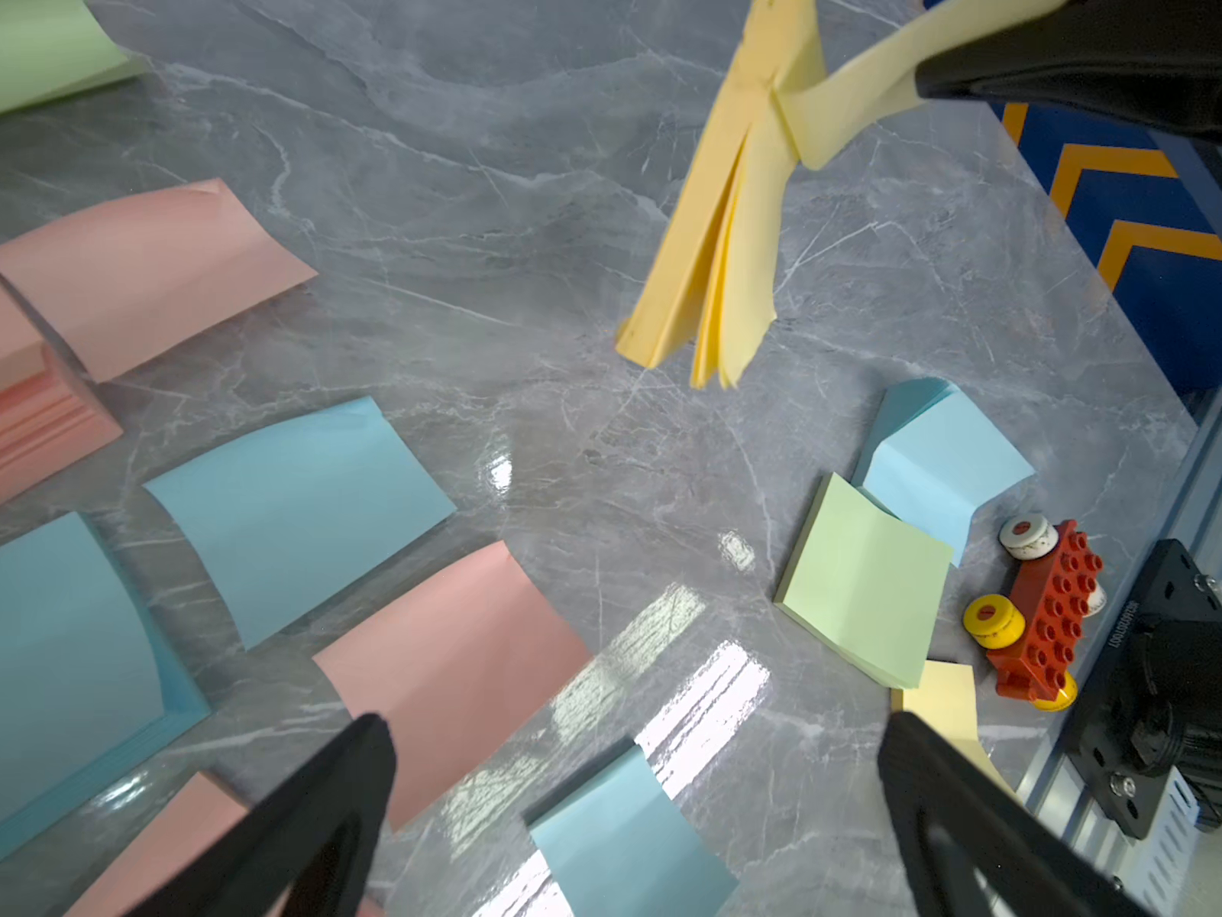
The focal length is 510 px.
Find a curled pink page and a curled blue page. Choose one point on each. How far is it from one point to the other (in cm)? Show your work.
Curled pink page: pixel (455, 667), depth ≈ 19.3 cm
Curled blue page: pixel (302, 509), depth ≈ 19.0 cm
Gap across the image ≈ 7.9 cm
Depth gap = 19.3 - 19.0 = 0.3 cm
Distance = sqrt(gap across the image^2 + depth gap^2) = sqrt(7.9^2 + 0.3^2) = 7.9 cm
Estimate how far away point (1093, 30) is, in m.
0.10
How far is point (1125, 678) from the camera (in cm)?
33.2
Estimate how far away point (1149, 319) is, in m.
0.51
